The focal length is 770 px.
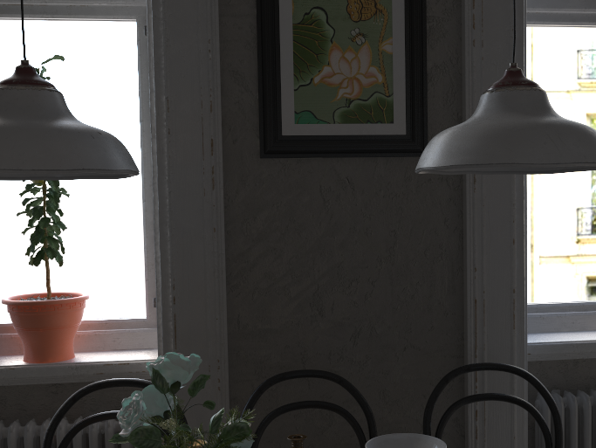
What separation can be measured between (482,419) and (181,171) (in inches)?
47.8

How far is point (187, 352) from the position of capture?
2.33 m

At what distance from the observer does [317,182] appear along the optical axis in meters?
2.38

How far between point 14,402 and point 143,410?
4.77ft

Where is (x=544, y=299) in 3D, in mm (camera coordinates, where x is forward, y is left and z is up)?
(6533, -2118, -645)

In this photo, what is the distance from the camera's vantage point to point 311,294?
93.9 inches

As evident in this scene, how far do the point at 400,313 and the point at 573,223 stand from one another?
4619 mm

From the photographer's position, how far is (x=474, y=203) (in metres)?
2.39

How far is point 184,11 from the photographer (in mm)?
2310

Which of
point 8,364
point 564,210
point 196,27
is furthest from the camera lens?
point 564,210

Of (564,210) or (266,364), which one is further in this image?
(564,210)

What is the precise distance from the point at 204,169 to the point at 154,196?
169 millimetres

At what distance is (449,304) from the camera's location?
2.42 metres

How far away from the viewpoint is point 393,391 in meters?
2.41

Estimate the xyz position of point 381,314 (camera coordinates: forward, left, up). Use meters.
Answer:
(2.41, -0.26, -0.28)

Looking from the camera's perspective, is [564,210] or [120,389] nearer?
[120,389]

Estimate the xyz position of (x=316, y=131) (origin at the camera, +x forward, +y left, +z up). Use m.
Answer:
(2.37, -0.06, 0.28)

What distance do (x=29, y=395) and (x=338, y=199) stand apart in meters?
1.19

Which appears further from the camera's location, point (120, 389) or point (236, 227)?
point (120, 389)

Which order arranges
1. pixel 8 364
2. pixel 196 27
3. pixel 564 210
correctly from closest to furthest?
pixel 196 27
pixel 8 364
pixel 564 210

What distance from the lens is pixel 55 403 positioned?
2.55 metres

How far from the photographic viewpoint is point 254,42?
92.8 inches

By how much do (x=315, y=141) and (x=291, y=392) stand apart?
2.56ft
